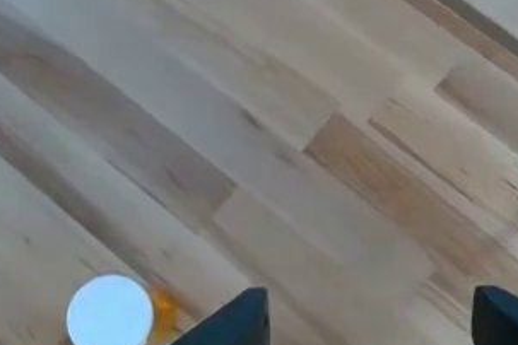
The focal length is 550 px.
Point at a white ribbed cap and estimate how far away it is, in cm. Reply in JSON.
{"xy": [108, 315], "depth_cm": 29.9}
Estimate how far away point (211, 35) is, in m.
0.391
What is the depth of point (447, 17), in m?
0.391
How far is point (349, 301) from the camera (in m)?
0.357
